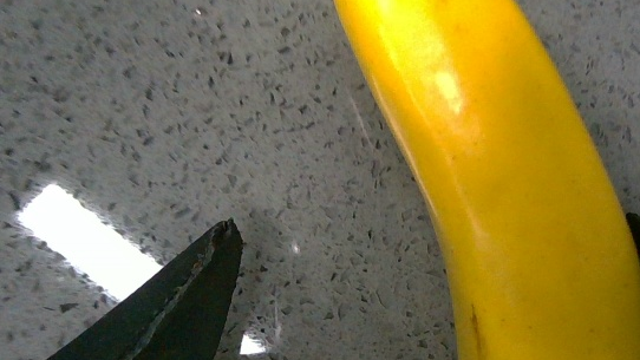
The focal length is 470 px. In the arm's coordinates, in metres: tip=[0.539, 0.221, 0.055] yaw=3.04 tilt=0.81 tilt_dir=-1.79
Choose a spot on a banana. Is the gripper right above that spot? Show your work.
Banana: at (472, 142)
Going straight down, the gripper lands at: (399, 233)
Offset right in the image ≈ 0.008 m
Offset up in the image ≈ 0.015 m
Image right, in the arm's axes = (cos(yaw), sin(yaw)) = (cos(3.04), sin(3.04)) = (-0.995, 0.101)
Image up, in the arm's axes = (-sin(yaw), cos(yaw)) = (-0.101, -0.995)
Move = offset right × image right + offset up × image up = 0.008 × (-0.995, 0.101) + 0.015 × (-0.101, -0.995) = (-0.009, -0.014) m
Target = tip + move = (0.539, 0.221) + (-0.009, -0.014) = (0.530, 0.207) m
Distance to move = √((-0.009)² + (-0.014)²) = 0.017 m
Lined up (within 0.02 m)? 0.017 < 0.02, so yes
